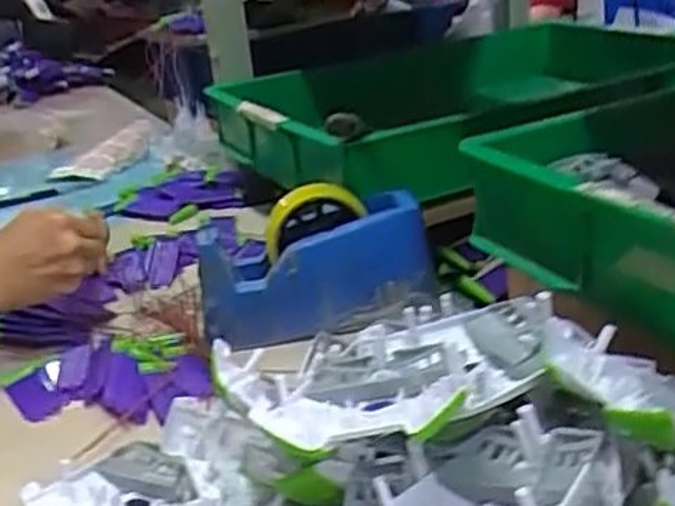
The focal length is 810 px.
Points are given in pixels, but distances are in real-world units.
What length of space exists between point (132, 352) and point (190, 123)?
0.701 meters

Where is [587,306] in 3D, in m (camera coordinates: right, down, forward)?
(0.153, 0.033, 0.499)

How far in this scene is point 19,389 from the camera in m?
0.660

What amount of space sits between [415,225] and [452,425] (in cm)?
30.2

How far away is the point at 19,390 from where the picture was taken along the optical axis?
0.659m

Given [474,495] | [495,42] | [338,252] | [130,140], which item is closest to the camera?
[474,495]

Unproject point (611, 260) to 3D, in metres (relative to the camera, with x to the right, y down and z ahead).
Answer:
(0.154, 0.004, 0.460)

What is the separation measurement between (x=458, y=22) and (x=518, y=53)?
107 mm

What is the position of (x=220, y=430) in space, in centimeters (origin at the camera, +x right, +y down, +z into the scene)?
(-7.1, 10.9, 49.5)

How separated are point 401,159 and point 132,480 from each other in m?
0.383

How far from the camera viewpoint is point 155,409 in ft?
1.986

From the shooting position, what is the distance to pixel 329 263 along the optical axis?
67.2cm

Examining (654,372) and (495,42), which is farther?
(495,42)

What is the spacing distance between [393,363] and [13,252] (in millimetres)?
396

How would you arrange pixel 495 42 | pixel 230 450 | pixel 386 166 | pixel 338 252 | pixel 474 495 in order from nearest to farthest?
pixel 474 495
pixel 230 450
pixel 338 252
pixel 386 166
pixel 495 42

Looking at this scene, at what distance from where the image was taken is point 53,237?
0.676m

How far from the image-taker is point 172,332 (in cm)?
73.2

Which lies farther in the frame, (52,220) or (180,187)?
(180,187)

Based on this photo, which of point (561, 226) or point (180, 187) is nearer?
point (561, 226)

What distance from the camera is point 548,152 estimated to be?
603 mm

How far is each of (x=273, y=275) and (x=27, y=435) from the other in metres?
0.223

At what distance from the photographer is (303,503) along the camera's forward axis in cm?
42.0

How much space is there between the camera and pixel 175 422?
0.494 metres
